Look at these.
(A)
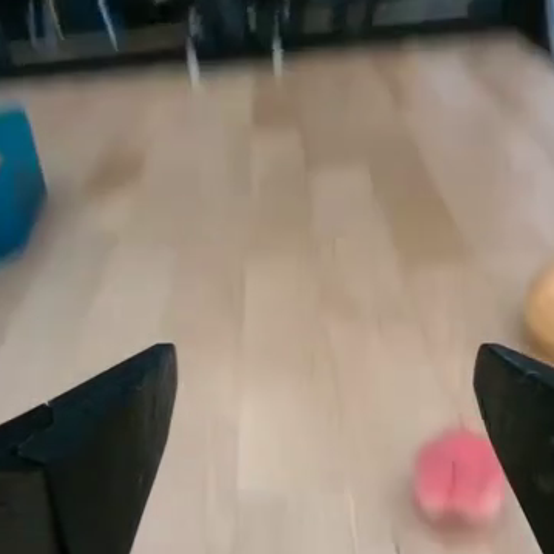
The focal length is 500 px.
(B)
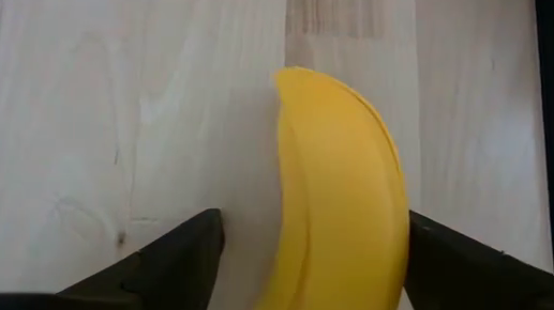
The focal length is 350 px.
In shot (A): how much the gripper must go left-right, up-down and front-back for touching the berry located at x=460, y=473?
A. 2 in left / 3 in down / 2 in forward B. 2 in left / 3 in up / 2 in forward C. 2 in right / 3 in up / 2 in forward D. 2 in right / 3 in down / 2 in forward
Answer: D
